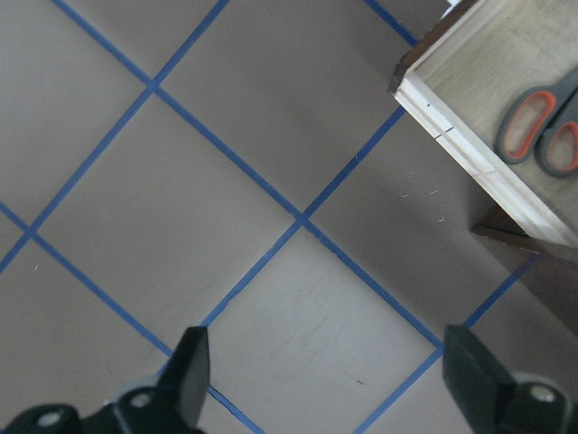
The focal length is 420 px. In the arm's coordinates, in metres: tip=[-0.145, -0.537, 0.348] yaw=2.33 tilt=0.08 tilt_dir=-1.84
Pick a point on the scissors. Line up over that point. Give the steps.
Scissors: at (540, 122)
Spot straight below the gripper: (314, 254)
Gap right in the image ≈ 0.199 m
Gap up in the image ≈ 0.131 m
Image right, in the arm's axes = (cos(yaw), sin(yaw)) = (cos(2.33), sin(2.33)) = (-0.688, 0.725)
Image up, in the arm's axes = (-sin(yaw), cos(yaw)) = (-0.725, -0.688)
Move = gap right * image right + gap up * image up = 0.199 * (-0.688, 0.725) + 0.131 * (-0.725, -0.688) = (-0.232, 0.054) m
New position = tip + move = (-0.145, -0.537) + (-0.232, 0.054) = (-0.377, -0.483) m
Length of the move = sqrt((-0.232)^2 + 0.054^2) = 0.238 m
Lined up already (within 0.02 m)? 0.238 >= 0.02, so no
